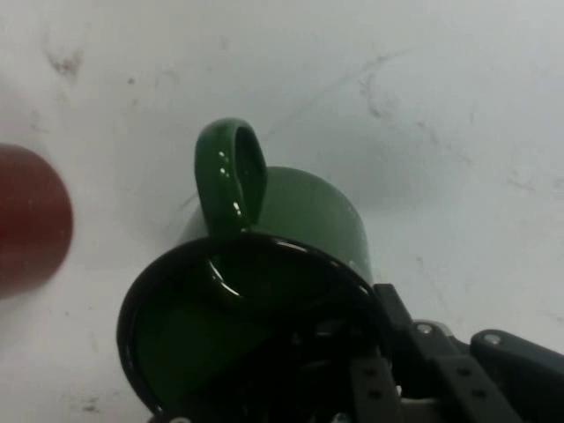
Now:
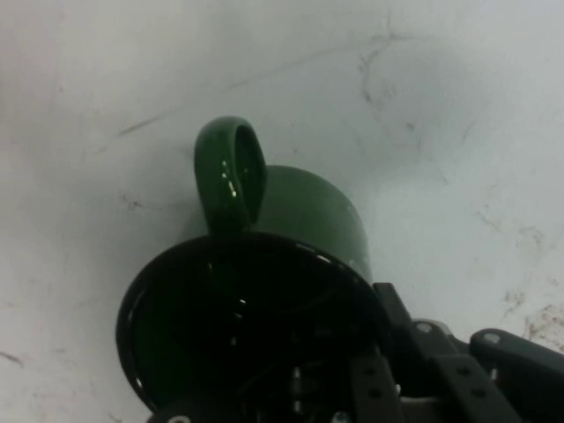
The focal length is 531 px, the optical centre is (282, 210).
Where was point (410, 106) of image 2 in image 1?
[413, 108]
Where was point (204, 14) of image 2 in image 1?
[223, 92]
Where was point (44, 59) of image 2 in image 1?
[108, 167]
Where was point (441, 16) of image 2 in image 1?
[414, 29]
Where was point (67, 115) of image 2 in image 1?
[134, 206]
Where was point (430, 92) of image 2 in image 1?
[426, 92]
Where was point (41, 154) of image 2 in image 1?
[120, 246]
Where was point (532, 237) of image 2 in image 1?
out of view
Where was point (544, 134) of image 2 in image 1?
[540, 94]
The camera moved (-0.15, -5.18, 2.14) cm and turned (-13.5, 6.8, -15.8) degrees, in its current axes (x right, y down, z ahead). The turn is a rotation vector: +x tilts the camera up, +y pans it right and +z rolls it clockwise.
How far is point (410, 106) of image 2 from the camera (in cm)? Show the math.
Match in image 1: (413, 108)
Lens distortion: small
Without the rotation = (413, 108) rotated by (13.5, -6.8, 15.8) degrees = (396, 10)
Parallax in y = 10 − 106 = -96 px
Pixels from centre = 10 − 210 = -200 px
Depth = (focal length × move down − pixels from centre × move ahead) / parallax = (531 × (-5.18) − (-200) × 2.14) / (-96) = (-2750.58 − (-428)) / (-96) = -2322.58 / (-96) = 24.2 cm
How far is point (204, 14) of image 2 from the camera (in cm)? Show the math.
Match in image 1: (223, 92)
Lens distortion: small
Without the rotation = (223, 92) rotated by (13.5, -6.8, 15.8) degrees = (207, -74)
Parallax in y = -74 − 14 = -88 px
Pixels from centre = -74 − 210 = -284 px
Depth = (focal length × move down − pixels from centre × move ahead) / parallax = (531 × (-5.18) − (-284) × 2.14) / (-88) = (-2750.58 − (-607.76)) / (-88) = -2142.82 / (-88) = 24.4 cm
